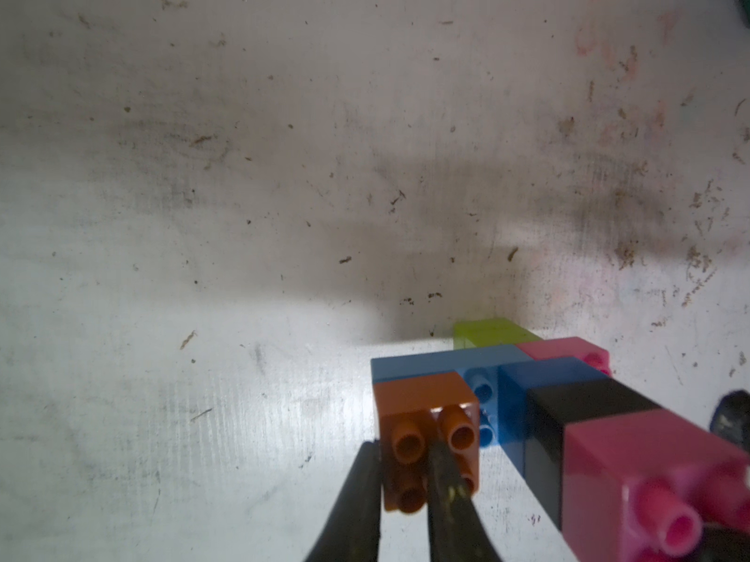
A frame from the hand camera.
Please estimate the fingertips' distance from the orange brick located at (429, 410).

0.018 m.

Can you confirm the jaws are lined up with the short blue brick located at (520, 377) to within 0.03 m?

No.

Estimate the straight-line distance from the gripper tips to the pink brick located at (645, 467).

0.060 m.

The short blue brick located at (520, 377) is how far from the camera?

0.104 m.

